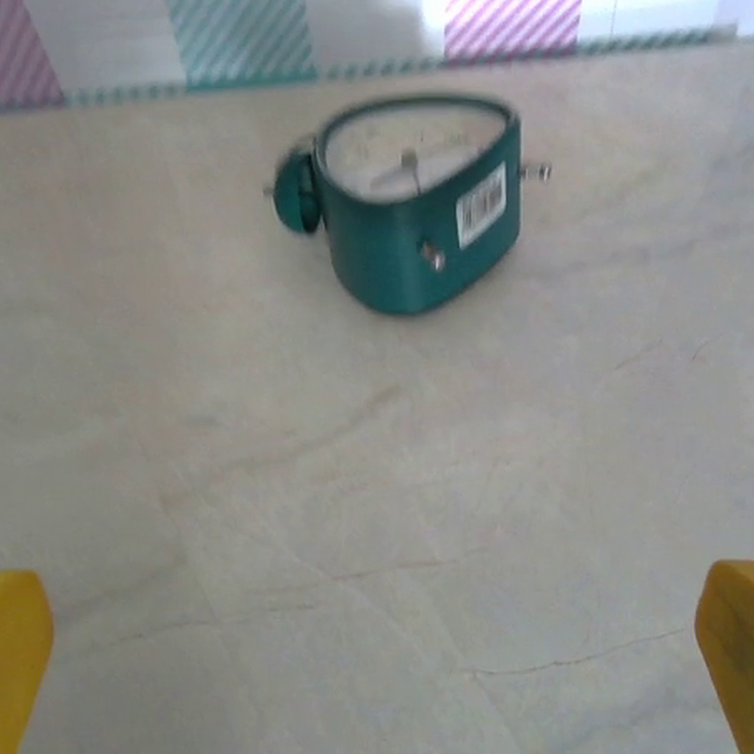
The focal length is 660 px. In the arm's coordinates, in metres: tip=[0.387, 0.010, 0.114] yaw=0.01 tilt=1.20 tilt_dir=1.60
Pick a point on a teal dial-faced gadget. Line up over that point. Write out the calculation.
Teal dial-faced gadget: pixel (411, 197)
Going straight down, the gripper lands: below the picture
Offset right in the picture ≈ 0.014 m
Offset up in the picture ≈ 0.163 m
Picture right, in the arm's axes = (cos(yaw), sin(yaw)) = (cos(0.01), sin(0.01)) = (1.000, 0.010)
Picture up, in the arm's axes = (-sin(yaw), cos(yaw)) = (-0.010, 1.000)
Move = offset right × picture right + offset up × picture up = 0.014 × (1.000, 0.010) + 0.163 × (-0.010, 1.000) = (0.012, 0.163) m
New position = tip + move = (0.387, 0.010) + (0.012, 0.163) = (0.399, 0.173) m
Length of the move = √(0.012² + 0.163²) = 0.163 m
Already lined up (within 0.02 m)? 0.163 ≥ 0.02, so no
